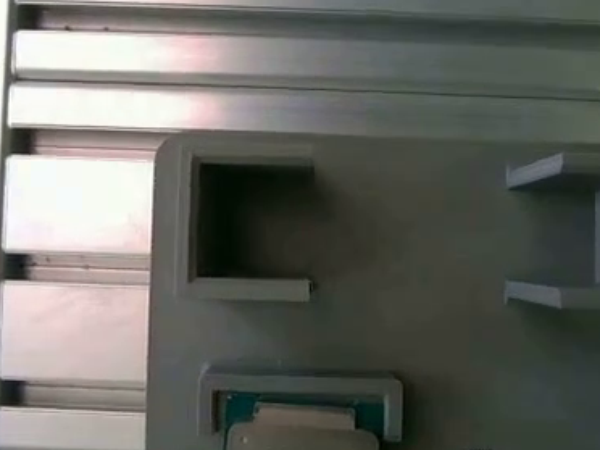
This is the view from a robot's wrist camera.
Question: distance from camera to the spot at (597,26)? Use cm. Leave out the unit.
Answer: 20.5

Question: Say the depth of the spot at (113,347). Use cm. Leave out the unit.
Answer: 20.0

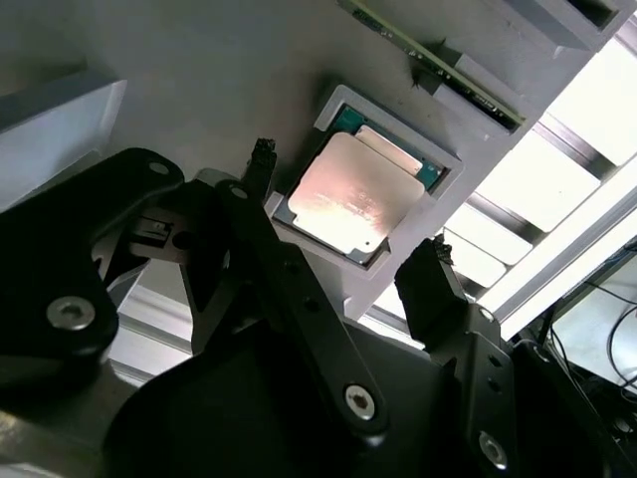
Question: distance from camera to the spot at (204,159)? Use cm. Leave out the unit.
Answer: 16.3

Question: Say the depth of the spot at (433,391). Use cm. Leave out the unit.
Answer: 8.1

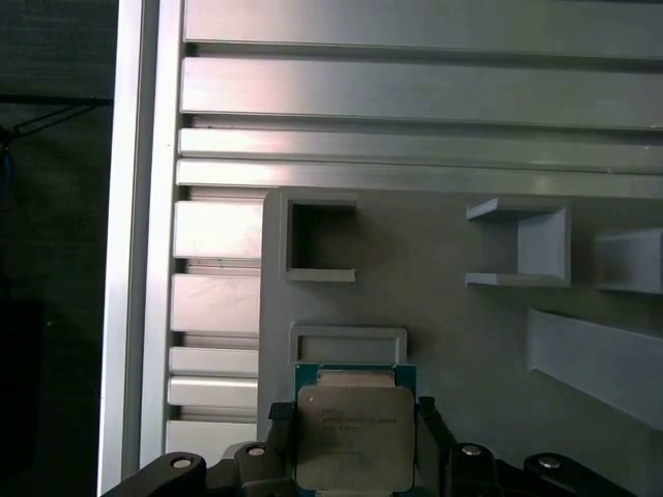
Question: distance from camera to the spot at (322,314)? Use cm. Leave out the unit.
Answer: 21.5

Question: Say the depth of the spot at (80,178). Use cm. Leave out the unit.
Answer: 109.0

